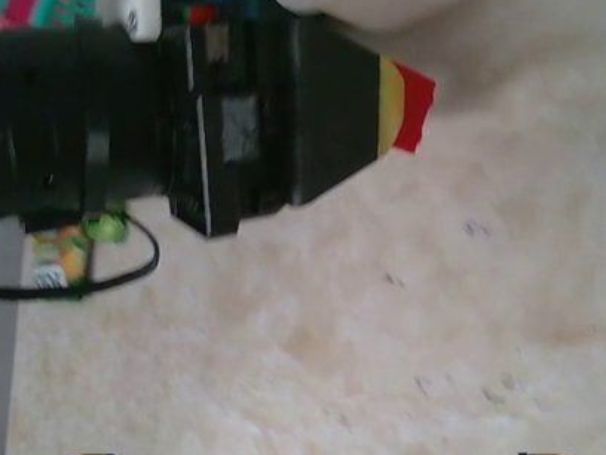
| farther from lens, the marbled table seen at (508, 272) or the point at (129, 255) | the point at (129, 255) |
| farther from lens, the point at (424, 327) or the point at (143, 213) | the point at (143, 213) |
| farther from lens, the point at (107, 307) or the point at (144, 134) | the point at (107, 307) |
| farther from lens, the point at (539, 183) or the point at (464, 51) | the point at (464, 51) |
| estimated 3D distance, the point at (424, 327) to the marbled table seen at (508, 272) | 51 mm |
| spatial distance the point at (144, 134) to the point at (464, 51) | 183 mm |
